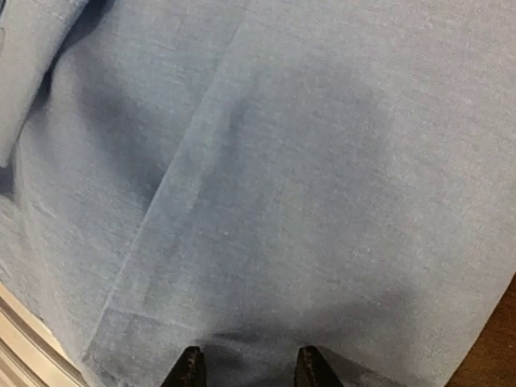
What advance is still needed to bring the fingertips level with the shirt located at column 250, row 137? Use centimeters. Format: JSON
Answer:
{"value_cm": 2.2}
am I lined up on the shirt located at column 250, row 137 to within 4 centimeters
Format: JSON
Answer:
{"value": false}
